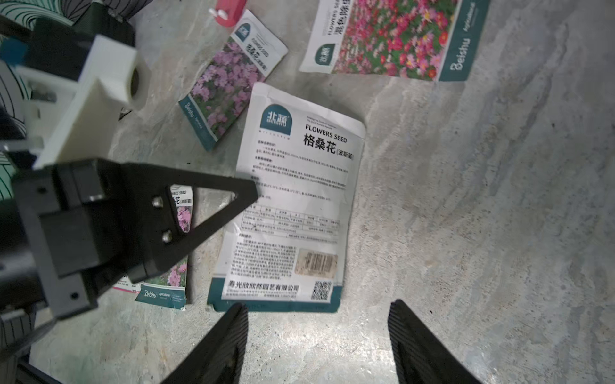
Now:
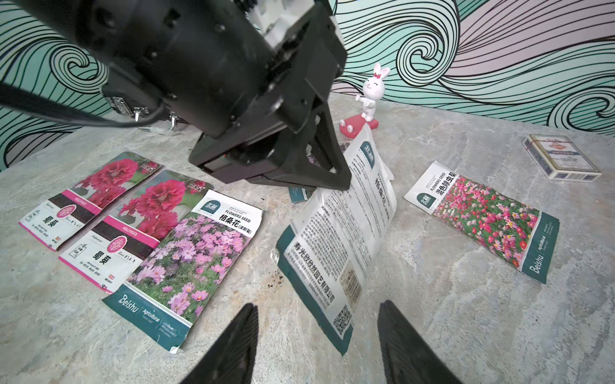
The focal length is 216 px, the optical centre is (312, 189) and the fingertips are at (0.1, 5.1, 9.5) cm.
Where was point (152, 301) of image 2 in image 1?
[159, 286]
